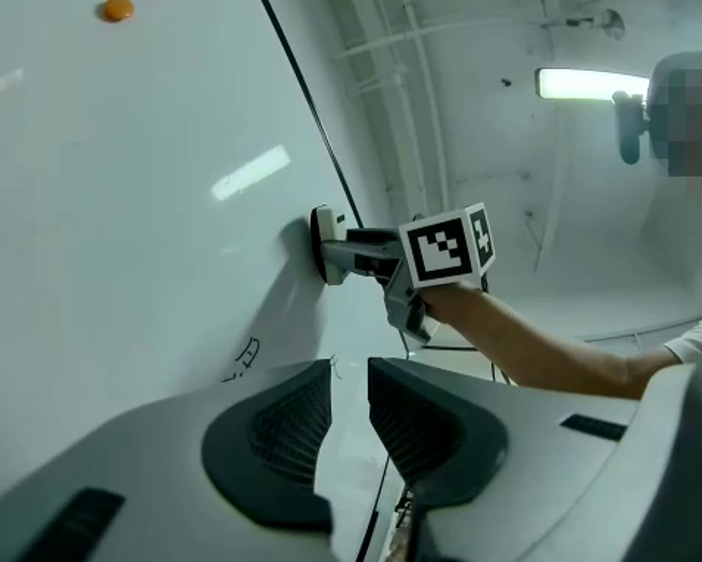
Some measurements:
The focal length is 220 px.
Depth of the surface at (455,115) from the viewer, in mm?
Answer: ~1515 millimetres
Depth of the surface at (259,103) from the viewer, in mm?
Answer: ~217 millimetres
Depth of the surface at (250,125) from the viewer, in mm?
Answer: ~209 millimetres
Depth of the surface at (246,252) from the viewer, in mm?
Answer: ~216 millimetres
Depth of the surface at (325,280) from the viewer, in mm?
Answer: ~325 millimetres
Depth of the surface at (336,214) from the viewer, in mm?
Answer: ~289 millimetres
